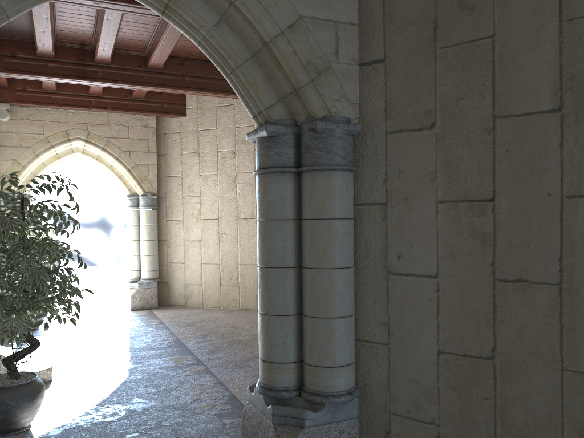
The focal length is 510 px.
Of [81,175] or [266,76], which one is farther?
[81,175]

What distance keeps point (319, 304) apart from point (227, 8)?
139 centimetres

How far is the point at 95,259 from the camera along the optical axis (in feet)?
29.9

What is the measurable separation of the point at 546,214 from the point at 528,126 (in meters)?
0.36

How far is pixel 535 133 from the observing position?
2.01 metres

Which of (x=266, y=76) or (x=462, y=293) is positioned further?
(x=266, y=76)

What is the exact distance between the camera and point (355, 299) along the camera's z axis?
255cm

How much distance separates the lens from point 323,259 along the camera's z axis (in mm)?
2357

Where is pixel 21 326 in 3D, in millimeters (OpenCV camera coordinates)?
(-1621, 503, 3026)

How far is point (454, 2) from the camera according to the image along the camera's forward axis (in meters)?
2.19

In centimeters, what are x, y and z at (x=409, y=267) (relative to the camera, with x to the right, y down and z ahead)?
(55, 12, 236)

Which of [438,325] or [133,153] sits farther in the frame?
[133,153]

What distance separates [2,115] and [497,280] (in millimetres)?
6839

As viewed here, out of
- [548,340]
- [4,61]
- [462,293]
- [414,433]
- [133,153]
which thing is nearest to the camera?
[548,340]

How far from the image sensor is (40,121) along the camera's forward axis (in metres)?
7.05

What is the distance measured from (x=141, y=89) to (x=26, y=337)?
385 cm

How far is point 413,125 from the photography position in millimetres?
2329

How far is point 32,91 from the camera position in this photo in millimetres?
6869

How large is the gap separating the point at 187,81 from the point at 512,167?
5.02 m

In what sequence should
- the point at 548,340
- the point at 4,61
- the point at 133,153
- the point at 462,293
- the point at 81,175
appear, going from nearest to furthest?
1. the point at 548,340
2. the point at 462,293
3. the point at 4,61
4. the point at 133,153
5. the point at 81,175

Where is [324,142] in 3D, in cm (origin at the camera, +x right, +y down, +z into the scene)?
(15, -46, 234)

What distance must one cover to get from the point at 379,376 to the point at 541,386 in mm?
731

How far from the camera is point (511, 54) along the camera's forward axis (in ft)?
6.76
